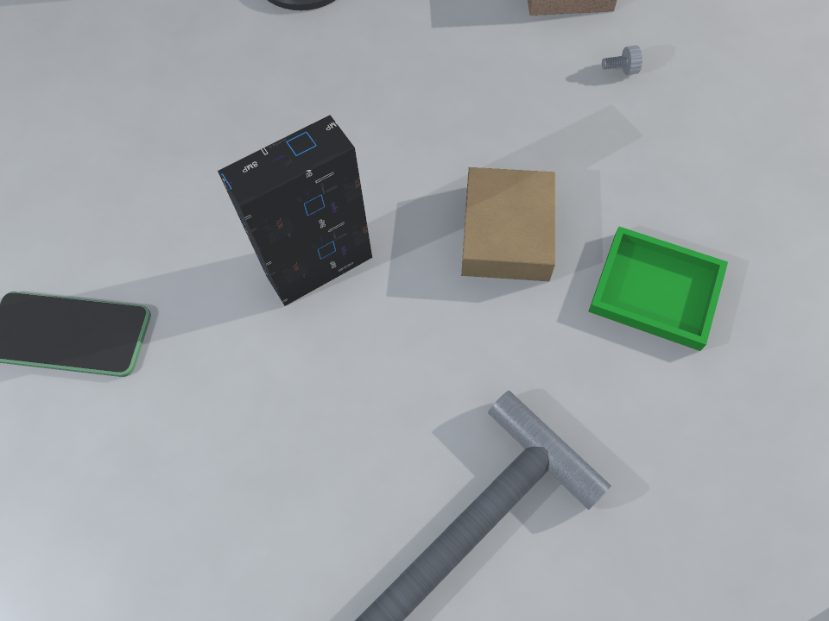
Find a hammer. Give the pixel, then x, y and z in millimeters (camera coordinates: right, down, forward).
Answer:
[491,506], at (60, 152, 536)

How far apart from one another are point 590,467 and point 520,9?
1.745 feet

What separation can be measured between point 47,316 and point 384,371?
31.5cm

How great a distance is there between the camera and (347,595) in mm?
535

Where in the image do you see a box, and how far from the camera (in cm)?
[509,224], 63.4 cm

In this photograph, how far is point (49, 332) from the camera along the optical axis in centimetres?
62.7

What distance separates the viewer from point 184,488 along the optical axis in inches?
22.54

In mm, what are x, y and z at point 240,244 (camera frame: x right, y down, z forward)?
(-169, -64, 671)

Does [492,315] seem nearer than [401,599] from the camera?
No

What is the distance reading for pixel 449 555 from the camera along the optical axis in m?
0.522

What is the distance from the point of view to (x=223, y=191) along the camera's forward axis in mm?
699

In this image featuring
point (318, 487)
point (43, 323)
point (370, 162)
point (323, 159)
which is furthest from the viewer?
point (370, 162)

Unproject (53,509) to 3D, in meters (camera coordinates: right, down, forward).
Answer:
(-0.297, 0.163, 0.568)

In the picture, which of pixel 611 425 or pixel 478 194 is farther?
pixel 478 194

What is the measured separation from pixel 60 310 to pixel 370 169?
1.059 feet

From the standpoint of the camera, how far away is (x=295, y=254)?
0.581 meters

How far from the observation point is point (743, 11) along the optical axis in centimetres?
78.6

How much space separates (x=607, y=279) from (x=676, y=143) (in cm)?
18.9

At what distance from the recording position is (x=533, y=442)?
55.8 cm
